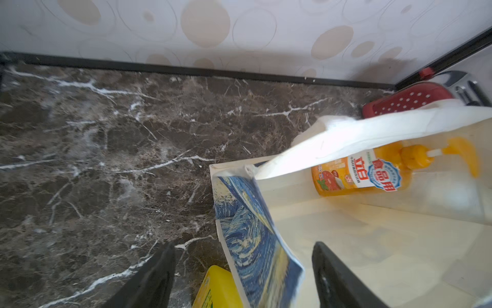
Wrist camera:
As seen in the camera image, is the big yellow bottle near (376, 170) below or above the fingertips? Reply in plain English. In the camera image, the big yellow bottle near (376, 170) is above the fingertips.
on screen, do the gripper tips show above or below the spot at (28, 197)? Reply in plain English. In the camera image, the gripper tips are below the spot at (28, 197).
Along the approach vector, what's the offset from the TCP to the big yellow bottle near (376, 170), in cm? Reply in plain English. About 18.9 cm along the axis.
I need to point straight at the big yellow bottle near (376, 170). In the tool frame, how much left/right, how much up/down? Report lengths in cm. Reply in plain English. Go 22.9 cm right and 7.0 cm down.
